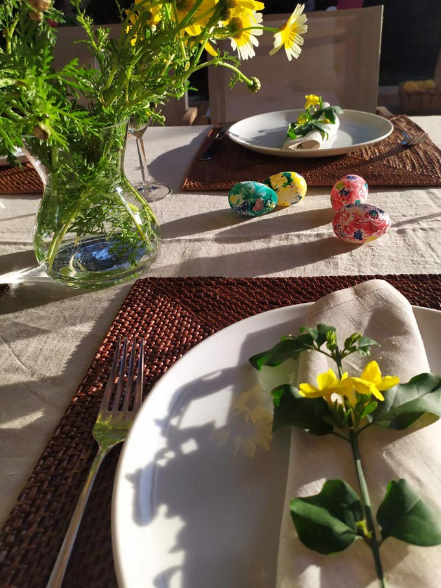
Input: Determine the physical width of the pink floral egg at (360, 223).
Output: 5 cm
Input: Give me the range from the camera to the wine glass.
Output: 98 cm
Input: Confirm or deny: the napkin with flower sprig at (314, 126) is wider than 20 cm. (Y/N)
Output: N
Input: How distant is the beige linen napkin at (315, 138) from the wine glass at (146, 181)?
Output: 25 cm
Input: will need to grip the beige linen napkin at (315, 138), how wide is it
Output: 9 cm
Input: I'm curious how wide the glass vase is.
Output: 12 cm
